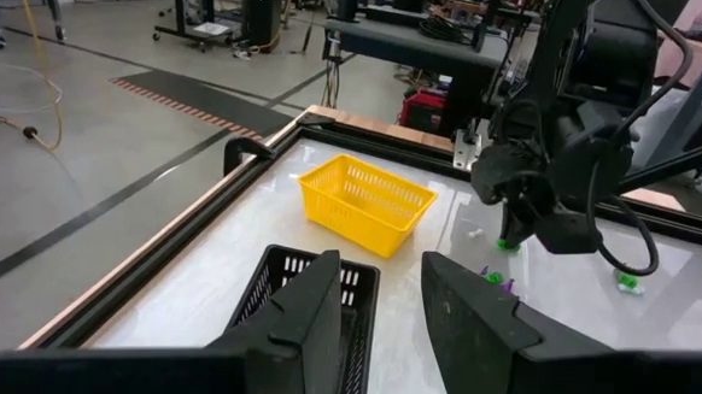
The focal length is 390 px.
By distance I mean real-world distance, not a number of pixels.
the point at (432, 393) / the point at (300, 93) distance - 3239 mm
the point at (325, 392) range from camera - 77 mm
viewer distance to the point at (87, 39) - 3725 mm
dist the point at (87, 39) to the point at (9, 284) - 3297 mm
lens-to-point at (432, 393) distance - 333 mm
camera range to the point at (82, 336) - 323 mm
